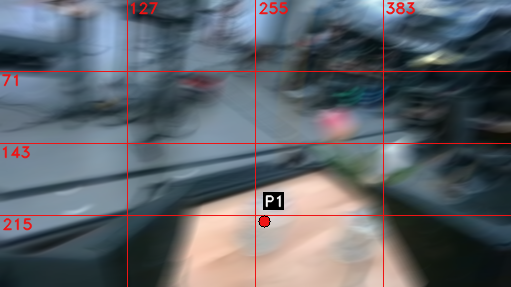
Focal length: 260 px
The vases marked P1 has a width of 67 millimetres.
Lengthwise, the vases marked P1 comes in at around 109 millimetres.
